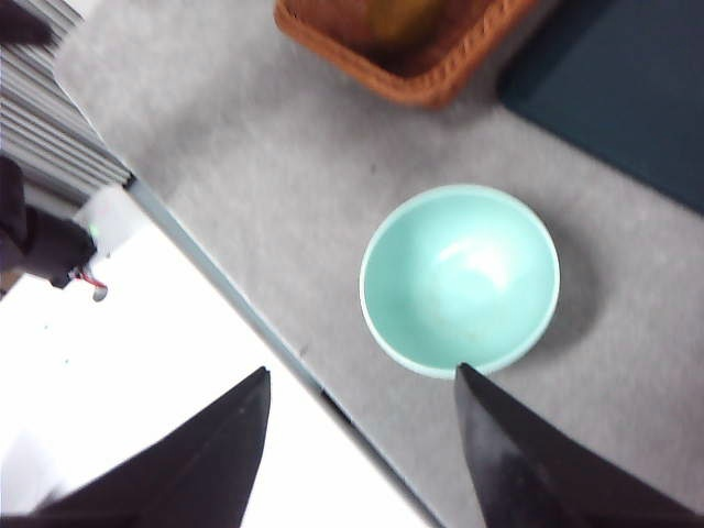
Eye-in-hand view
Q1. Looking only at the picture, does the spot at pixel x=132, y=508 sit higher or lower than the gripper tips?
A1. lower

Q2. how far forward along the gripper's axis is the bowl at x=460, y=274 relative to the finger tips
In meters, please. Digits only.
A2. 0.217

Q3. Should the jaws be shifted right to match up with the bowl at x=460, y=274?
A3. yep

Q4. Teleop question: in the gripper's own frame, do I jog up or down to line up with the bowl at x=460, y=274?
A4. down

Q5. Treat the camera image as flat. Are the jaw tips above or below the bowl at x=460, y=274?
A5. below

